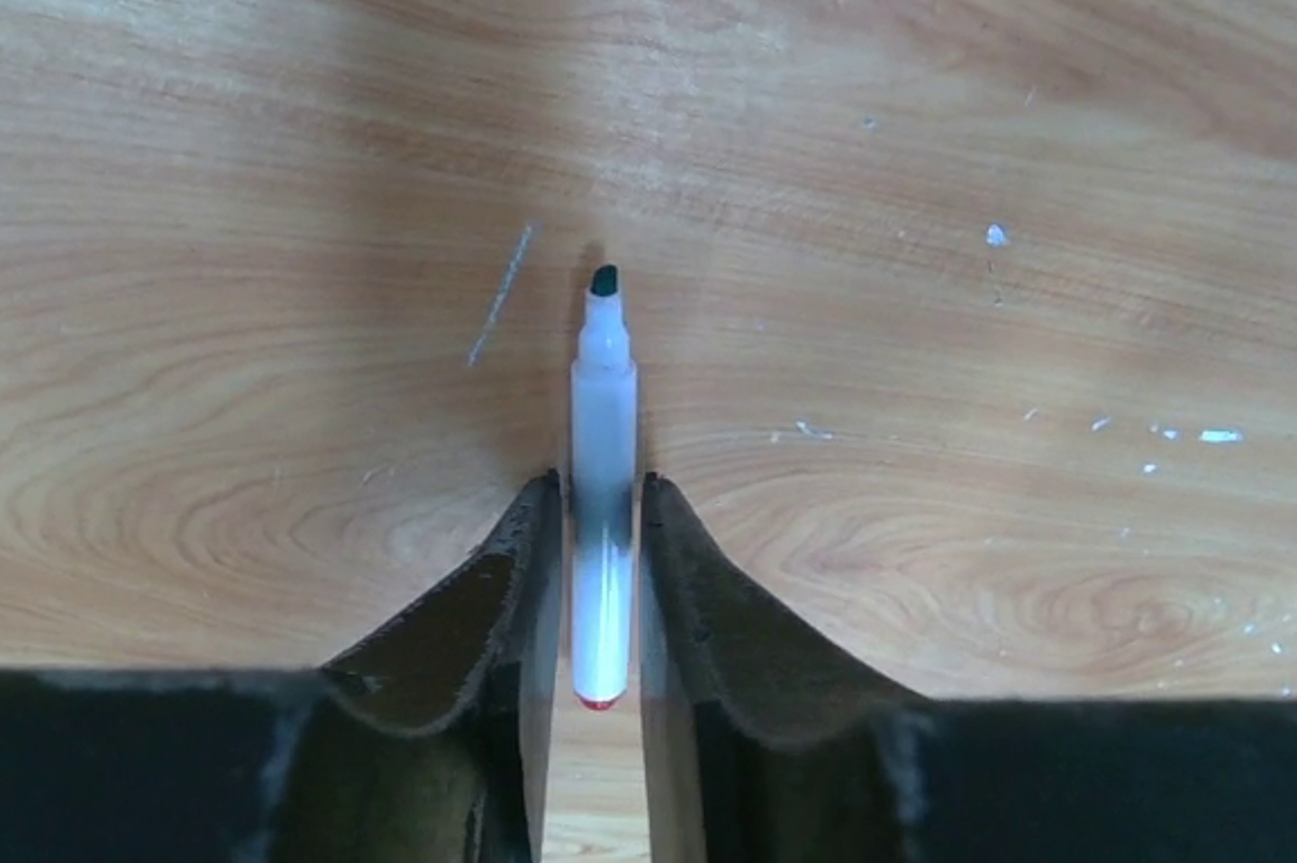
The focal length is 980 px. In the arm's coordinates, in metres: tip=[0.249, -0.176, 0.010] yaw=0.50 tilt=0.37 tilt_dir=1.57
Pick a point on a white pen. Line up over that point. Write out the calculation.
White pen: at (601, 369)
Spot straight below the gripper: (596, 484)
Gap right in the image ~ 0.000 m
Gap up in the image ~ 0.024 m
Image right, in the arm's axes = (cos(yaw), sin(yaw)) = (cos(0.50), sin(0.50)) = (0.878, 0.479)
Image up, in the arm's axes = (-sin(yaw), cos(yaw)) = (-0.479, 0.878)
Move = gap right * image right + gap up * image up = 0.000 * (0.878, 0.479) + 0.024 * (-0.479, 0.878) = (-0.011, 0.021) m
Target = tip + move = (0.249, -0.176) + (-0.011, 0.021) = (0.238, -0.155) m
Length of the move = sqrt((-0.011)**2 + 0.021**2) = 0.024 m
Already lined up (within 0.02 m)? 0.024 >= 0.02, so no
